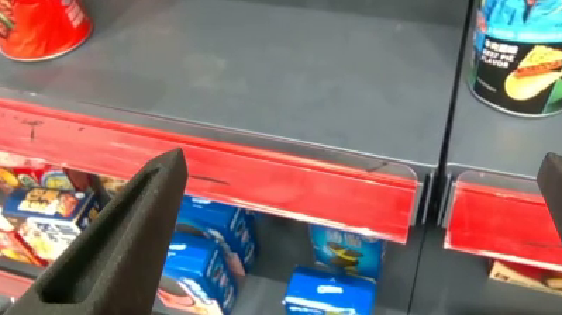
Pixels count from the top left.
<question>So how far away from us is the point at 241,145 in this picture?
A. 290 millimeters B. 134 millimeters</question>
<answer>A</answer>
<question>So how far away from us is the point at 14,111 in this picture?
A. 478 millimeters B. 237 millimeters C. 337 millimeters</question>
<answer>C</answer>
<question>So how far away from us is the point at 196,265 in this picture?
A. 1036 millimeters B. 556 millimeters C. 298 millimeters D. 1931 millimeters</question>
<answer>B</answer>
